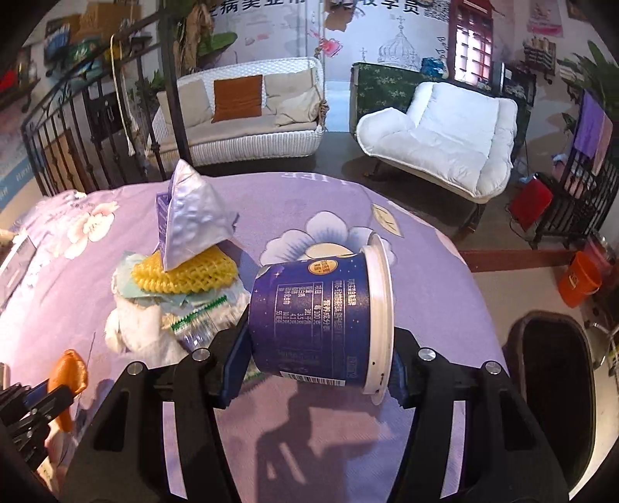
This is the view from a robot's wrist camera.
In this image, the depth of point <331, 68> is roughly 1.79 metres.
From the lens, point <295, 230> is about 0.27 metres away.
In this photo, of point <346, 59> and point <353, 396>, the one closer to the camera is point <353, 396>.
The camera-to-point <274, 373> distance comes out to 0.10 metres.
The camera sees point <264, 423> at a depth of 0.14 metres.
